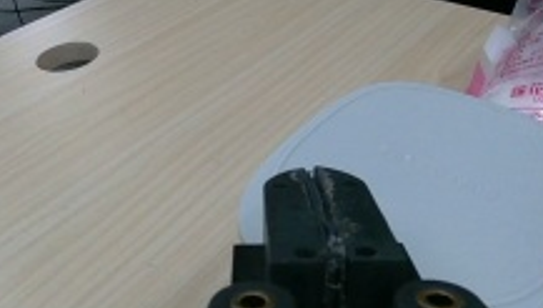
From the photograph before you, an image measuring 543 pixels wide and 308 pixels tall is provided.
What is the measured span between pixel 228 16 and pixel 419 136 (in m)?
0.349

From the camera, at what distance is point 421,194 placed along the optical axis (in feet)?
0.483

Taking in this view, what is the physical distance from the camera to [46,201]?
0.984ft

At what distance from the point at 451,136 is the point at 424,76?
0.236m

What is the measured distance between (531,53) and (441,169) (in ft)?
0.581

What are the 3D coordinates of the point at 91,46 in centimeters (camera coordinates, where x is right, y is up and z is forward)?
(-14.9, 8.9, 45.2)

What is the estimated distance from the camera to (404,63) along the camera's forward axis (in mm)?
404

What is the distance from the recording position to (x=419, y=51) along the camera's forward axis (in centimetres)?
42.0

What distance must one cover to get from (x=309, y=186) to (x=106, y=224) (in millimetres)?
190

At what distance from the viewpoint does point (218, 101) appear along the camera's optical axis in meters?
0.376

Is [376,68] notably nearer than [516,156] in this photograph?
No

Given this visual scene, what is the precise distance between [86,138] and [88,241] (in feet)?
0.306

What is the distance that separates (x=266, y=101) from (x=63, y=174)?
0.139 meters

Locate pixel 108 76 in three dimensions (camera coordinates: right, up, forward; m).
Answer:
(-0.122, 0.058, 0.410)

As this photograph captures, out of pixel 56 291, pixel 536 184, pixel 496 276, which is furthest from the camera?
pixel 56 291

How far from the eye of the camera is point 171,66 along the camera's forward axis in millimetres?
417

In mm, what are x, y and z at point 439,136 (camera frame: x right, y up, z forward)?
(51, 5, 166)

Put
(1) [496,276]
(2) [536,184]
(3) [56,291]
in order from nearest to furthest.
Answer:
(1) [496,276], (2) [536,184], (3) [56,291]

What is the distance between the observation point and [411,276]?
0.082m

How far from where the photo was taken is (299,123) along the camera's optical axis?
0.350 meters

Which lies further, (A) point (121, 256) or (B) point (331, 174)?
(A) point (121, 256)

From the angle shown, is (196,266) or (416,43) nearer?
(196,266)

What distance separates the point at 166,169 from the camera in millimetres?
318
